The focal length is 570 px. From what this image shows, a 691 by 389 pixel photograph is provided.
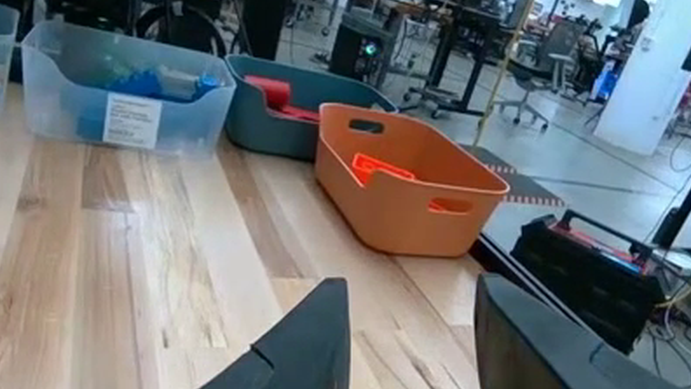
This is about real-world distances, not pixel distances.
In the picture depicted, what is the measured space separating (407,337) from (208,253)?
0.163 m

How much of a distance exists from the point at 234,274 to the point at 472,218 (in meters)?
0.225

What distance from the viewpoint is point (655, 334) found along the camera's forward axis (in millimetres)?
2594

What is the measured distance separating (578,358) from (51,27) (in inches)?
25.82

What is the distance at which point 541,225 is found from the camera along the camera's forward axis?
2199 millimetres

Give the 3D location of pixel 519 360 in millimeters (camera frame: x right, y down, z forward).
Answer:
(24, 23, 79)

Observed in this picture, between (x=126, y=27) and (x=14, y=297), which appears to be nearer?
(x=14, y=297)

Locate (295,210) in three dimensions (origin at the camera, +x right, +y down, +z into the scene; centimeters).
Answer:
(-4.8, 1.6, 55.1)

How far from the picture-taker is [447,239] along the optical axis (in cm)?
52.1

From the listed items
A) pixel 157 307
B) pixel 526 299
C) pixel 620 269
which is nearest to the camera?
pixel 526 299

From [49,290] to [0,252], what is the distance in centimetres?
5.0

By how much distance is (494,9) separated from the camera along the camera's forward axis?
15.918 ft

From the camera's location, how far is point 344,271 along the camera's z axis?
468 millimetres

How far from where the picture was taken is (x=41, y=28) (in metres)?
0.568

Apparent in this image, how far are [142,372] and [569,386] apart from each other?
28.5 centimetres

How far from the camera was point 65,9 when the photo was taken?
0.634m

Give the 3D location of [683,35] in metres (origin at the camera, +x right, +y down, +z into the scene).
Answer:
(2.875, -1.350, 4.771)

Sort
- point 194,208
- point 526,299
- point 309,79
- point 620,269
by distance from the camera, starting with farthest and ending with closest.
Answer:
point 620,269 → point 309,79 → point 194,208 → point 526,299

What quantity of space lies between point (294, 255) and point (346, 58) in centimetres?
448.6

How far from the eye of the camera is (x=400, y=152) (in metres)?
0.683

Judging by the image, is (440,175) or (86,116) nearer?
(86,116)

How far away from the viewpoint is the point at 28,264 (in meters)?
0.358

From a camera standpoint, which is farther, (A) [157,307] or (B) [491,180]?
(B) [491,180]
